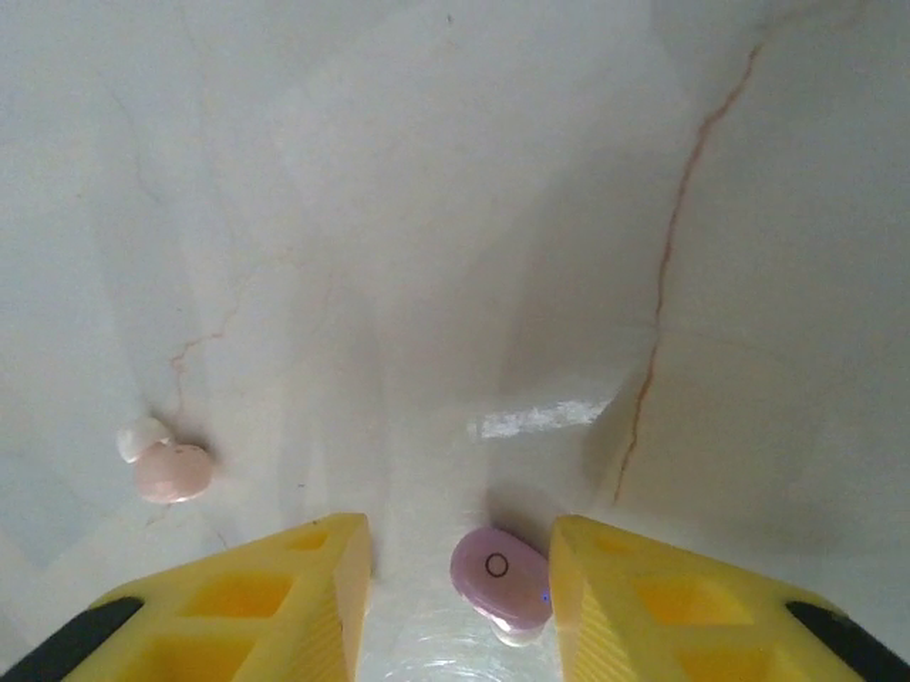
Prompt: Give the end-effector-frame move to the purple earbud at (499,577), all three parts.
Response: 0.3 inches to the right, 0.5 inches down and 0.1 inches forward

